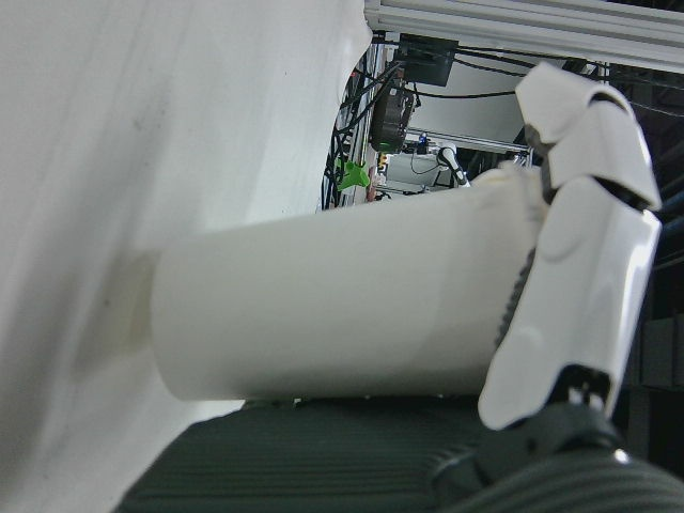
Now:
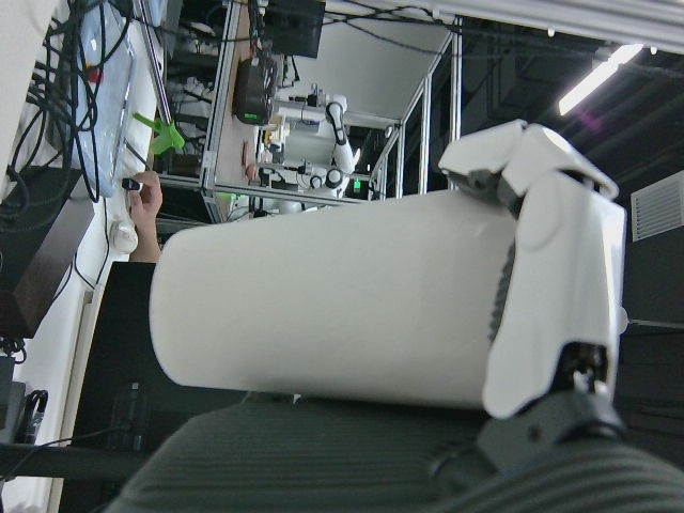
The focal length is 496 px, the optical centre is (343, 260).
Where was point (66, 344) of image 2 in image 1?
hidden
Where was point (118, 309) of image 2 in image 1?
hidden
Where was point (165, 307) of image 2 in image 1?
moved
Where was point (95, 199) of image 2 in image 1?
hidden
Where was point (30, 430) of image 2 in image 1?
hidden
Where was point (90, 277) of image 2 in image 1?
hidden
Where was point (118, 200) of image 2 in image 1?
hidden
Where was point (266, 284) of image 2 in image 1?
moved
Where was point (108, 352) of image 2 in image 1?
hidden
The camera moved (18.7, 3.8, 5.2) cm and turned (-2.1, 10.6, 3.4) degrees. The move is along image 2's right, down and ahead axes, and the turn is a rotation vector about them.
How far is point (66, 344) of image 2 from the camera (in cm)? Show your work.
Match in image 1: hidden, so can't triangulate
Estimated depth ≈ 85.4 cm
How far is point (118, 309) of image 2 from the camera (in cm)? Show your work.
Match in image 1: hidden, so can't triangulate
Estimated depth ≈ 71.5 cm
